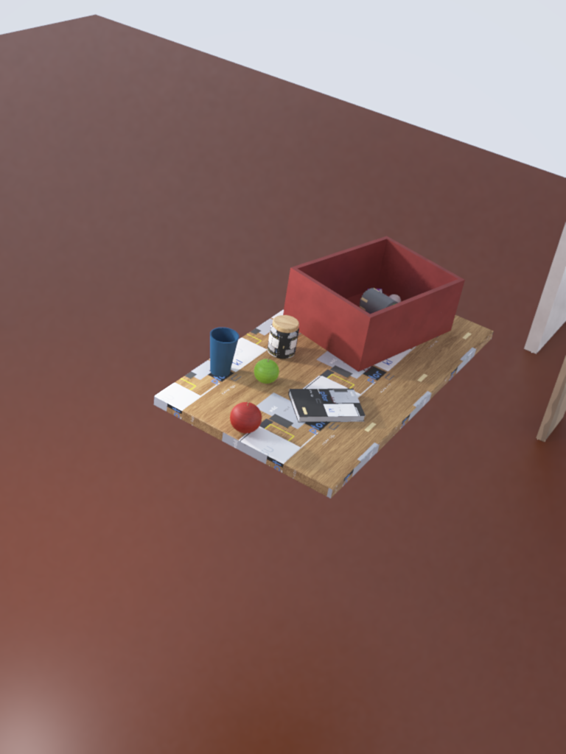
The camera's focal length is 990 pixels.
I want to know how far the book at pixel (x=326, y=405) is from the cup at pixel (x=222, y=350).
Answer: 0.29 m
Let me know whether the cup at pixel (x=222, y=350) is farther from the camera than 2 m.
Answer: yes
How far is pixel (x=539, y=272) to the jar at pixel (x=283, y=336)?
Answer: 3.03 m
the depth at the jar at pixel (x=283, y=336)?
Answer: 2.60 m
